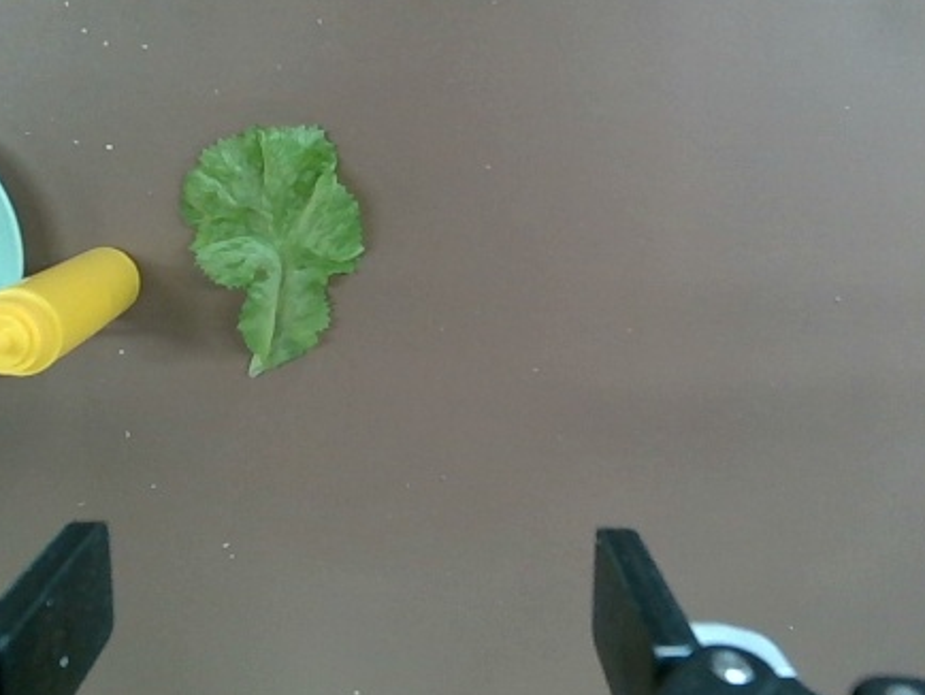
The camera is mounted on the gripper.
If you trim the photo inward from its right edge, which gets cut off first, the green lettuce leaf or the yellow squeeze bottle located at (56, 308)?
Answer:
The green lettuce leaf.
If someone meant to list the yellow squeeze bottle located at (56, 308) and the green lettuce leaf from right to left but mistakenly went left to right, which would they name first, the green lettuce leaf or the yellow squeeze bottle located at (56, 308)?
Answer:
The yellow squeeze bottle.
